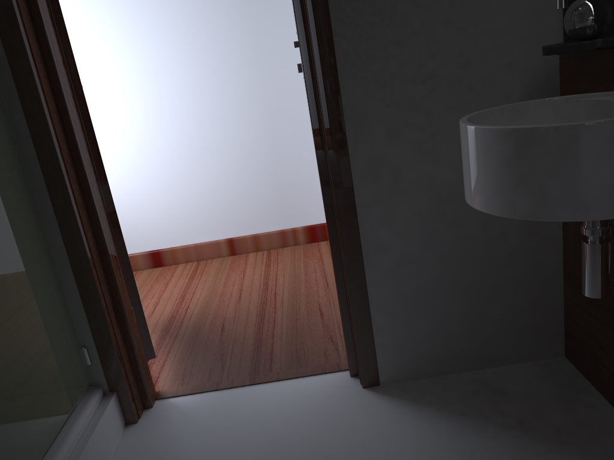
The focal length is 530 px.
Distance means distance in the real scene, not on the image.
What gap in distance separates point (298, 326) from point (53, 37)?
1367mm

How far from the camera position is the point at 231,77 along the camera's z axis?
2.96 metres

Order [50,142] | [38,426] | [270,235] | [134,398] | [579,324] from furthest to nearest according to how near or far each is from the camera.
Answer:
[270,235] → [134,398] → [579,324] → [50,142] → [38,426]

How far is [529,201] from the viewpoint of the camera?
0.93m

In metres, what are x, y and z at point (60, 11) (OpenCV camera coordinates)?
(-0.72, -0.64, 1.55)

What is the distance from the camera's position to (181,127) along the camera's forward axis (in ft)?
9.96

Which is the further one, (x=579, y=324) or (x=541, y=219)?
(x=579, y=324)

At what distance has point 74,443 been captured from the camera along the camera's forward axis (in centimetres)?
147

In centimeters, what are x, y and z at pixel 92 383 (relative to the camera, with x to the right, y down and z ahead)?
(-69, 49, 170)

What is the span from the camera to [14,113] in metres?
1.46

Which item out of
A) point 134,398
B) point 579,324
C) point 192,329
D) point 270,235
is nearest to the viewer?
point 579,324

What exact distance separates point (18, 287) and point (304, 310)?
1.25 meters

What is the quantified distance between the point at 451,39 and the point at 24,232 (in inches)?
49.8

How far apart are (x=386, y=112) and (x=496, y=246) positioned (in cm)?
53

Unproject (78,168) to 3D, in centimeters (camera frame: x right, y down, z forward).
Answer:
(-68, -18, 158)

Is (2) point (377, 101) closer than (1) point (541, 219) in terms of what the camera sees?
No

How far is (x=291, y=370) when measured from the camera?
74.9 inches

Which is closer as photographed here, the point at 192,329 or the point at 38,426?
the point at 38,426

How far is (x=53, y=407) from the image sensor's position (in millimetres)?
1442

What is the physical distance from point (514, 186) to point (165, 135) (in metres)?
2.45

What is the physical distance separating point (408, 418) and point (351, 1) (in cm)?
118

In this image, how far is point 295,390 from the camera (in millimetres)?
1785

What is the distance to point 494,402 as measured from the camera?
1.57 meters
